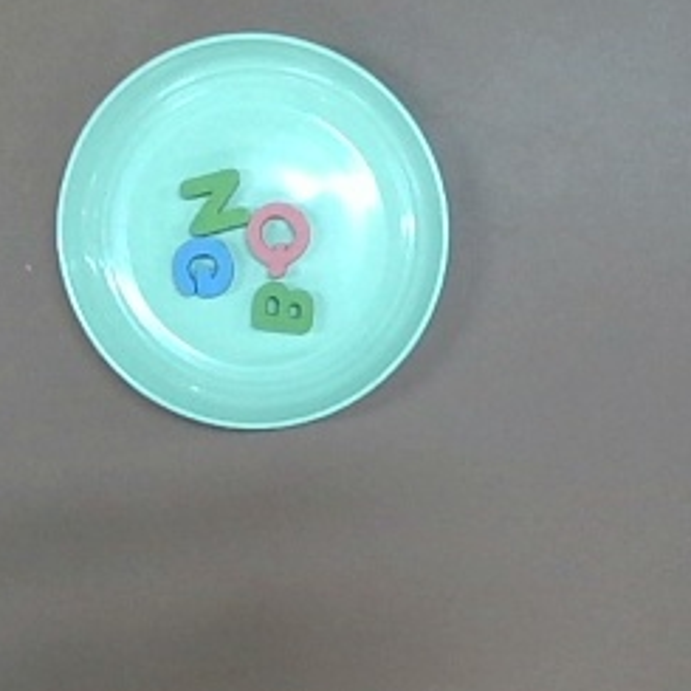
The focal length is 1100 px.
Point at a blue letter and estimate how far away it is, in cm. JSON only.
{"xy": [201, 269], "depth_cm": 57.4}
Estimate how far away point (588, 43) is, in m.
0.56
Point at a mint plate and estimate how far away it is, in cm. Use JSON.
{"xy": [139, 337], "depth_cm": 57.3}
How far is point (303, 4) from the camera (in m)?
0.56
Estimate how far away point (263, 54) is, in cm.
55.6
